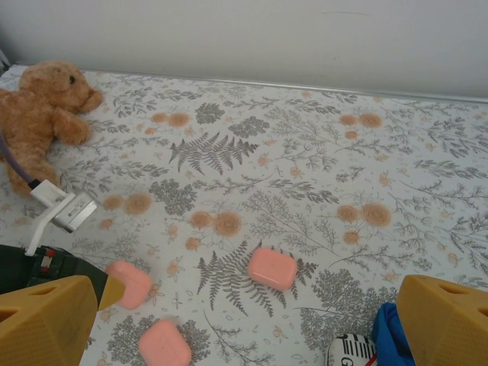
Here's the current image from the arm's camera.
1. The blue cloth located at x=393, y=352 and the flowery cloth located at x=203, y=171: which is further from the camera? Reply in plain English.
The flowery cloth is further away.
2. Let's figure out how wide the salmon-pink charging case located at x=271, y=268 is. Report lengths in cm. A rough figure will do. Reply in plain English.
Around 6 centimeters, I'd say.
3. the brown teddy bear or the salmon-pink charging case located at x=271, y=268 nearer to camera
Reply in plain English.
Pretty sure it's the salmon-pink charging case.
